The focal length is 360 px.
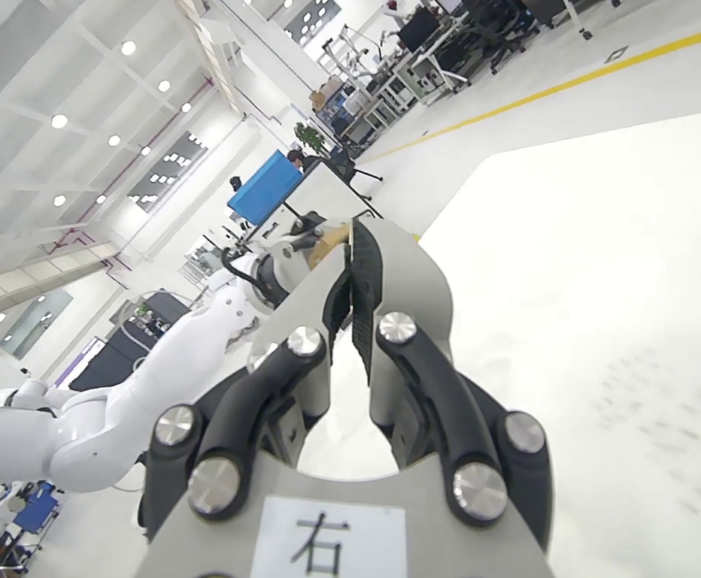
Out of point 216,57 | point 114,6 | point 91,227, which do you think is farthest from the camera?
point 91,227

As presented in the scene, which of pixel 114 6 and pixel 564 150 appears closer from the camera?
pixel 564 150

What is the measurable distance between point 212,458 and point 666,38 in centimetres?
271.5

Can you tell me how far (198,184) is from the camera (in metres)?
6.059

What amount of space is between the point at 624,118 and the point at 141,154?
6751mm

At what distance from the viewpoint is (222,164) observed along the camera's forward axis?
240.71 inches

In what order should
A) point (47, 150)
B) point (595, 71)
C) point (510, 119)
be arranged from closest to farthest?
1. point (595, 71)
2. point (510, 119)
3. point (47, 150)

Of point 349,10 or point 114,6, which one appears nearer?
point 114,6

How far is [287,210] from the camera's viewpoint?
2197mm

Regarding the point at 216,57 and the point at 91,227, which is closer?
the point at 216,57

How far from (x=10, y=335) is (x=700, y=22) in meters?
8.873

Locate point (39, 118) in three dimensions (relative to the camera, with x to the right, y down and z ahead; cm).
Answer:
(-356.9, -192.5, 352.1)

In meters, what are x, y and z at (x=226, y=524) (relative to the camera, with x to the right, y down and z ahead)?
(-0.021, 0.040, 0.062)

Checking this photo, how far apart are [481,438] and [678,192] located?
376mm

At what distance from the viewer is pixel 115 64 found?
3.905 m

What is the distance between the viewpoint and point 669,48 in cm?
162.0

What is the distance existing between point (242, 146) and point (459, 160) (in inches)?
179.51

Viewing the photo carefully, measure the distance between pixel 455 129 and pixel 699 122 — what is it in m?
3.738

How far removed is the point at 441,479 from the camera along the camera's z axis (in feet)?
0.222

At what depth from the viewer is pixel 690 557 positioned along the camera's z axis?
0.180m

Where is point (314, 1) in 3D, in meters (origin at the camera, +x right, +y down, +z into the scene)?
(-0.632, -5.350, 5.902)

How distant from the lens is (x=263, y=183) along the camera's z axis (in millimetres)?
2192

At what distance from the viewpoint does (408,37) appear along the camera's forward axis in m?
4.740
